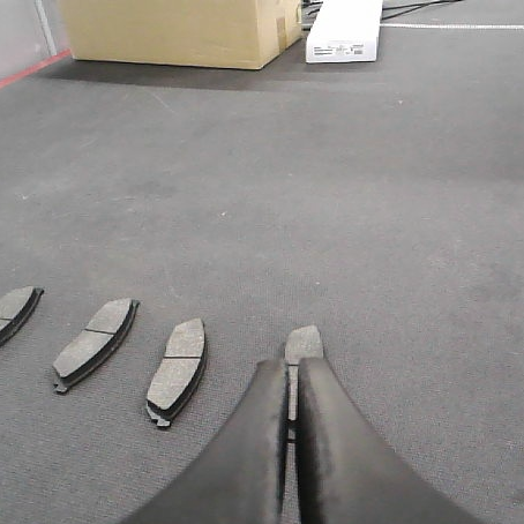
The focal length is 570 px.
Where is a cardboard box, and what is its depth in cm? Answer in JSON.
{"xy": [208, 34], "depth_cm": 113.3}
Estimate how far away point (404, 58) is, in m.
1.137
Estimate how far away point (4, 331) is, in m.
0.525
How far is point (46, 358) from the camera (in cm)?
50.7
